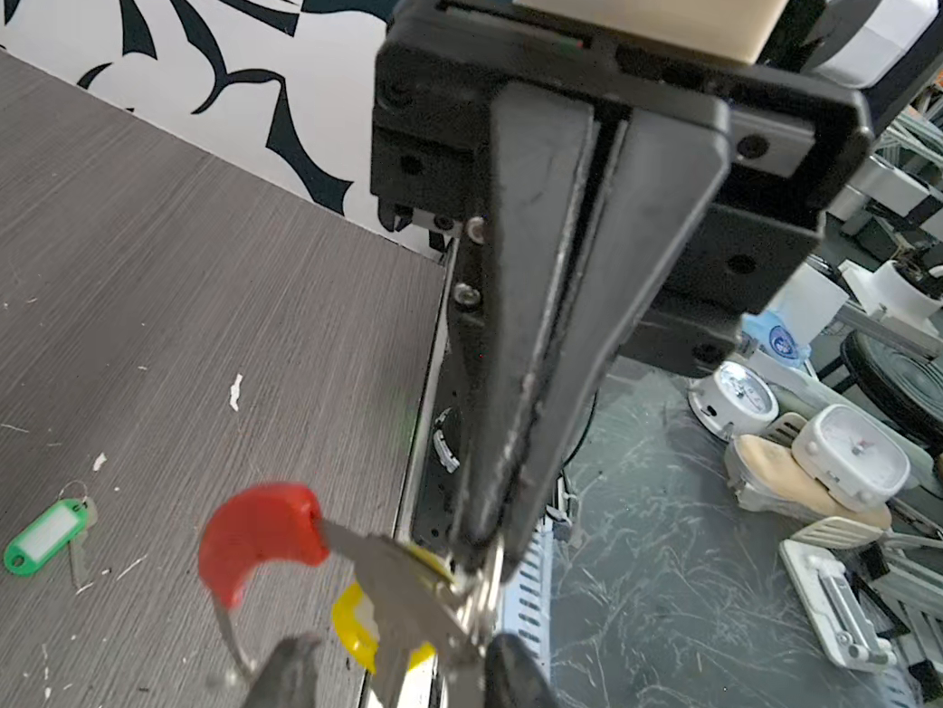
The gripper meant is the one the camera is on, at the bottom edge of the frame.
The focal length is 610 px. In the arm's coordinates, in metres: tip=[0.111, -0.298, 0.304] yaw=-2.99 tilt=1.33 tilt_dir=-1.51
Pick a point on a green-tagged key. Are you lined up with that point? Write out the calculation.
Green-tagged key: at (48, 538)
Where the gripper would land if lowered straight down: below the image
Offset right in the image: about -0.109 m
Offset up in the image: about 0.157 m
Image right, in the arm's axes = (cos(yaw), sin(yaw)) = (cos(-2.99), sin(-2.99)) = (-0.989, -0.151)
Image up, in the arm's axes = (-sin(yaw), cos(yaw)) = (0.151, -0.989)
Move = offset right * image right + offset up * image up = -0.109 * (-0.989, -0.151) + 0.157 * (0.151, -0.989) = (0.132, -0.139) m
Target = tip + move = (0.111, -0.298) + (0.132, -0.139) = (0.243, -0.437) m
Distance to move = sqrt(0.132^2 + (-0.139)^2) = 0.192 m
Lined up (within 0.02 m)? 0.192 >= 0.02, so no
